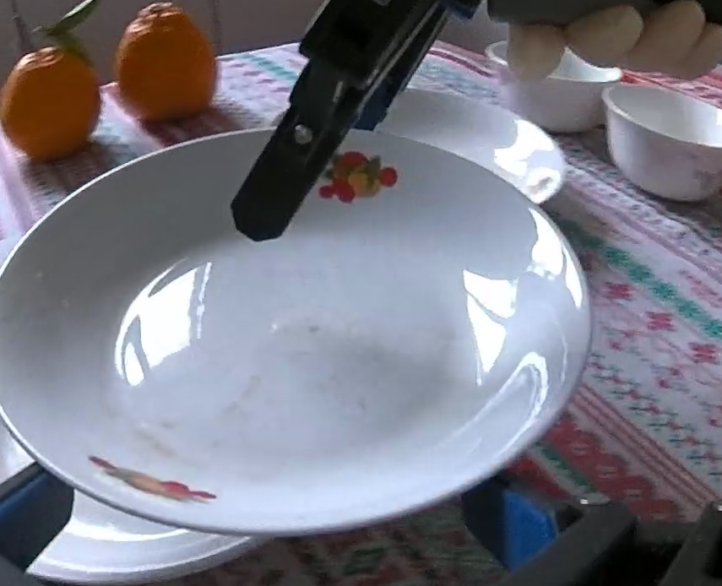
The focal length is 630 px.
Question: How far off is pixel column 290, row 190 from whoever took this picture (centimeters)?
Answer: 16.8 cm

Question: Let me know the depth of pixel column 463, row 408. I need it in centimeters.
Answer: 16.6 cm

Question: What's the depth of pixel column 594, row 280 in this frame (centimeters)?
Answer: 31.5 cm

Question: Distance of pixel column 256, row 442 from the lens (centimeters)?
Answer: 16.2 cm

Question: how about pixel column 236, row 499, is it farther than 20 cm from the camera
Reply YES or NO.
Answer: NO

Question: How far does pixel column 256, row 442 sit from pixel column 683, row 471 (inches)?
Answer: 6.7 in

